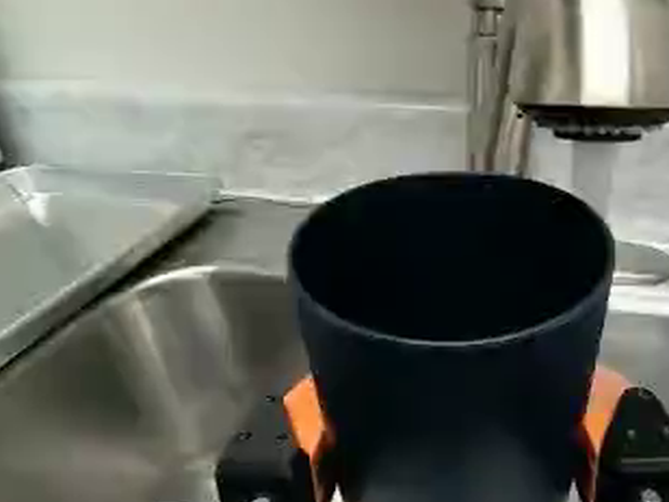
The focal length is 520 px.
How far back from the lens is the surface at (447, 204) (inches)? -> around 5.4 in
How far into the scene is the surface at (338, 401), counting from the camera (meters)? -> around 0.104 m
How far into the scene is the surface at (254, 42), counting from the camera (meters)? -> around 0.483 m
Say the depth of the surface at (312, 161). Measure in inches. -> around 19.5 in
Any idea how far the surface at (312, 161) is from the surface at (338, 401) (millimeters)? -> around 408 mm
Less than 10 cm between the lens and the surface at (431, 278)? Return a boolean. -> false
